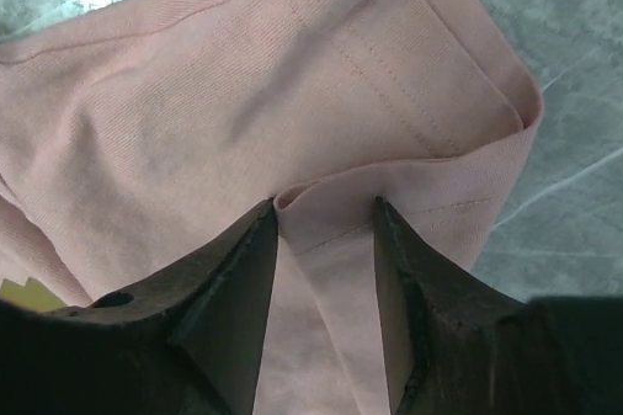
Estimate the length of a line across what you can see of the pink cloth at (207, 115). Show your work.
True size ≈ 13.5 cm
Edge pixels: (36, 36), (483, 243)
Size in the image = √((483 - 36)² + (243 - 36)²) = 493 px
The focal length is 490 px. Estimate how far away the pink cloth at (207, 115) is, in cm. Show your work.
Distance = focal length × true size / size in the image = 490 × 13.5 / 493 = 13.4 cm
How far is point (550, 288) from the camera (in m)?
0.166
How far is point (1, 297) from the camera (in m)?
0.164
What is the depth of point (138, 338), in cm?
5.2
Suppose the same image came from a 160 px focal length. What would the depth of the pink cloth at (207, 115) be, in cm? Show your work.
Distance = focal length × true size / size in the image = 160 × 13.5 / 493 = 4.4 cm
